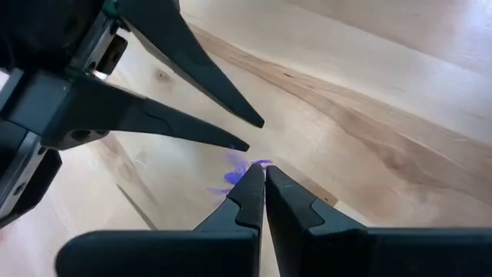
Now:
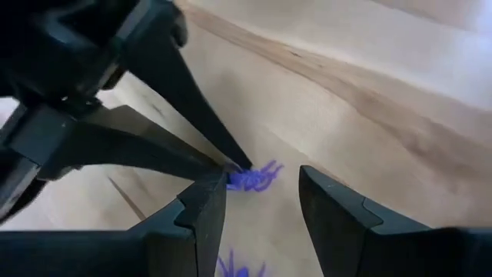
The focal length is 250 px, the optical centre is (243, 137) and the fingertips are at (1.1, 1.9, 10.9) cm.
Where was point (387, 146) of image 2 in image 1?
[367, 160]
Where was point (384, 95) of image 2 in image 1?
[366, 113]
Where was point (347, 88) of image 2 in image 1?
[333, 106]
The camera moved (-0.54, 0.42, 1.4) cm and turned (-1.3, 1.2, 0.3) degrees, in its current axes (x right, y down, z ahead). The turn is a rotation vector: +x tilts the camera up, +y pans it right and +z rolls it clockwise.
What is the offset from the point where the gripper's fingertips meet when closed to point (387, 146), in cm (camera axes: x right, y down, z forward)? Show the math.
In image 1: (367, 160)
Lens distortion: small
Corrected for the turn = (367, 160) rotated by (1.3, -1.2, -0.3) degrees = (360, 153)
Shift in x = 360 - 387 = -27 px
Pixels from centre = 360 - 243 = 117 px
Depth = (focal length * move right - pixels from centre * move ahead) / shift = (250 * (-0.54) - 117 * 1.4) / (-27) = (-135 - 163.8) / (-27) = -298.8 / (-27) = 11.1 cm
Right of the camera = (x - centre x) * depth / focal length = (387 - 243) * 11.1 / 250 = 6.4 cm
Down from the camera = (y - centre y) * depth / focal length = (146 - 137) * 11.1 / 250 = 0.4 cm
From the fingertips = (right, down, depth) - fingertips = (6.4, 0.4, 11.1) - (1.1, 1.9, 10.9) = (5.3, -1.5, 0.2) cm
Between the fingers? no
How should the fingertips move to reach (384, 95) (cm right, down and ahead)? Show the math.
In image 1: (366, 113)
Lens distortion: small
Corrected for the turn = (366, 113) rotated by (1.3, -1.2, -0.3) degrees = (360, 107)
Shift in x = 360 - 384 = -24 px
Pixels from centre = 360 - 243 = 117 px
Depth = (focal length * move right - pixels from centre * move ahead) / shift = (250 * (-0.54) - 117 * 1.4) / (-24) = (-135 - 163.8) / (-24) = -298.8 / (-24) = 12.5 cm
Right of the camera = (x - centre x) * depth / focal length = (384 - 243) * 12.5 / 250 = 7.0 cm
Down from the camera = (y - centre y) * depth / focal length = (95 - 137) * 12.5 / 250 = -2.1 cm
From the fingertips = (right, down, depth) - fingertips = (7.0, -2.1, 12.5) - (1.1, 1.9, 10.9) = (5.9, -4.0, 1.6) cm
Between the fingers? no
